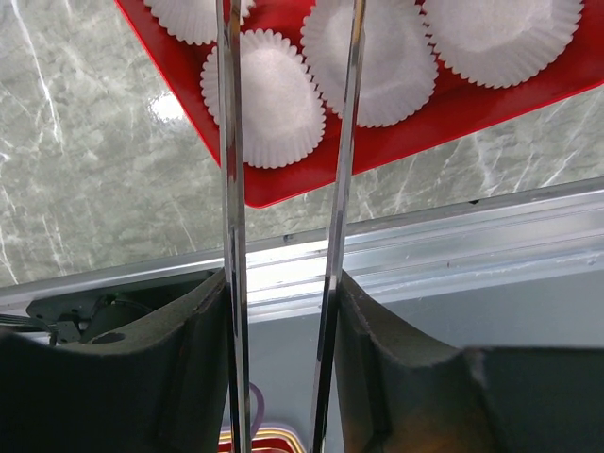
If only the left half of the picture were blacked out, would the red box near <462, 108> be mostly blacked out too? No.
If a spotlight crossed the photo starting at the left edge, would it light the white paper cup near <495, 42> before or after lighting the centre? After.
